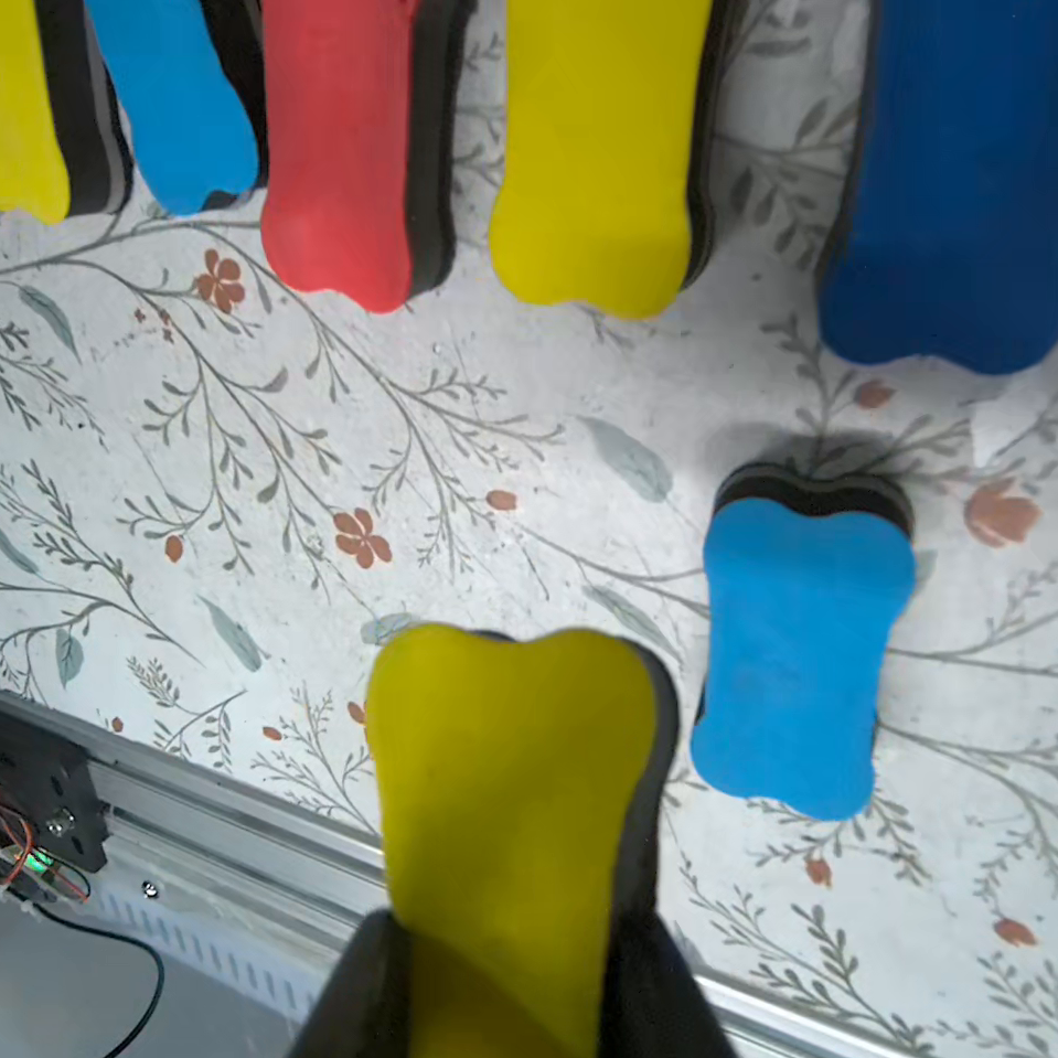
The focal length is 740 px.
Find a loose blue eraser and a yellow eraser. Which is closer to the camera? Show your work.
Loose blue eraser: at (800, 656), depth ≈ 15.2 cm
Yellow eraser: at (508, 795), depth ≈ 8.8 cm
Comparison: 8.8 < 15.2
Answer: yellow eraser
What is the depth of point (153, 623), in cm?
27.0
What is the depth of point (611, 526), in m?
0.178
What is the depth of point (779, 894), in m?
0.203
